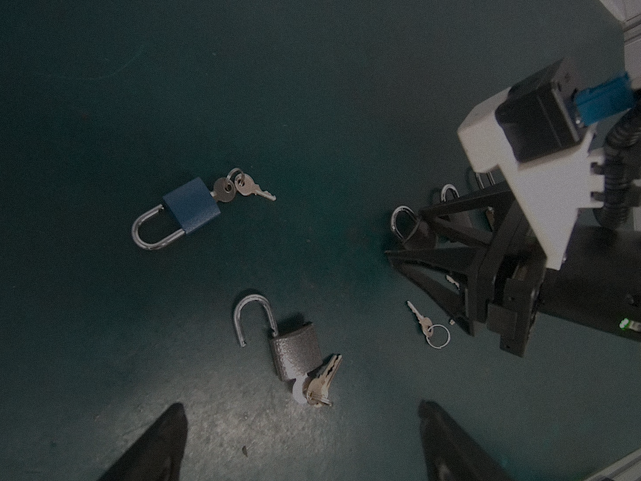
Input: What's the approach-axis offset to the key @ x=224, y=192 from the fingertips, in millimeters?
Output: 123 millimetres ahead.
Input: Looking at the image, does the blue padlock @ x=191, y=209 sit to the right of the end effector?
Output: no
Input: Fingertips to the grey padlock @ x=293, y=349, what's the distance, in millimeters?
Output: 104 millimetres away.
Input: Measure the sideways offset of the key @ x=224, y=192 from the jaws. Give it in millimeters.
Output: I'd say 46 millimetres to the left.
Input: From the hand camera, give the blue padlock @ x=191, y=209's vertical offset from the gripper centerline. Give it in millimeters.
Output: Roughly 31 millimetres up.
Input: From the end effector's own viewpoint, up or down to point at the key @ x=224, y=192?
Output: Up, as the camera sees it.
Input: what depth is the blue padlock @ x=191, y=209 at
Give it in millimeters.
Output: Somewhere near 173 millimetres.
